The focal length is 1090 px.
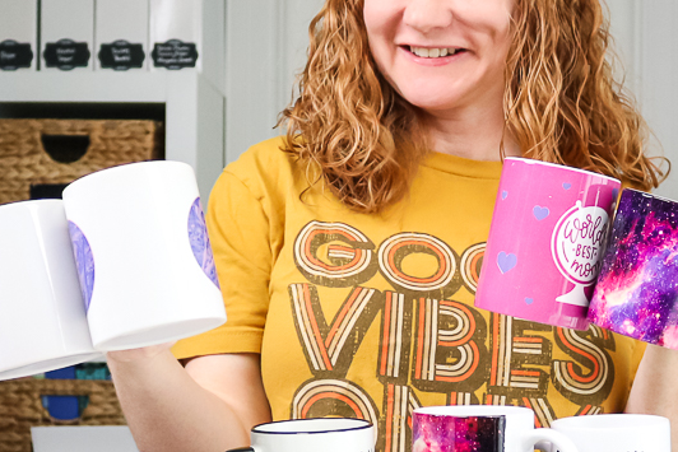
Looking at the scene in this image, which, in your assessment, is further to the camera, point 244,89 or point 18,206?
point 244,89

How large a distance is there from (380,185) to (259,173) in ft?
0.40

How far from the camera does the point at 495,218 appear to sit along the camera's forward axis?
75cm

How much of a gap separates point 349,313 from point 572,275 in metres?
0.32

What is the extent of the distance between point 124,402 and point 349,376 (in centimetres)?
28

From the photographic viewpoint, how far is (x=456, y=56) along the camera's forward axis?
1022 mm

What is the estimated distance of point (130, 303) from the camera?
25.5 inches

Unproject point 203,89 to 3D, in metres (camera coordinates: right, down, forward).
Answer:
(-0.25, -0.25, 2.11)

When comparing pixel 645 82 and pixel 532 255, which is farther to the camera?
pixel 645 82

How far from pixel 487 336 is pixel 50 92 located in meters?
1.28

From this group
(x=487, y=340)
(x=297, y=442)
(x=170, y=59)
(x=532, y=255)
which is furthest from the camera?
(x=170, y=59)

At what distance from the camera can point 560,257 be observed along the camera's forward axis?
2.39 ft

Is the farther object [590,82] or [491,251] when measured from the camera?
[590,82]

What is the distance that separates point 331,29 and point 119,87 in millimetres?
1000

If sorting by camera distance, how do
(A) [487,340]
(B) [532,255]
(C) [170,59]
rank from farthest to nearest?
(C) [170,59] → (A) [487,340] → (B) [532,255]

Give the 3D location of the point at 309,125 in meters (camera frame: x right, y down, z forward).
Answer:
(-0.03, -0.10, 1.10)

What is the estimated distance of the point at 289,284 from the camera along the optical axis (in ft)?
3.36

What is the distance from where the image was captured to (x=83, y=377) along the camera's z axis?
2.03m

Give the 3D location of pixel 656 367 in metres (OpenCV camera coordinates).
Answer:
(0.24, 0.11, 0.80)

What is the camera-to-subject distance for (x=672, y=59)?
233 cm

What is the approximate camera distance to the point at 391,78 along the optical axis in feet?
3.40

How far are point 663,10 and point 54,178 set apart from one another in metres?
1.30

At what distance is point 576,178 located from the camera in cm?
72
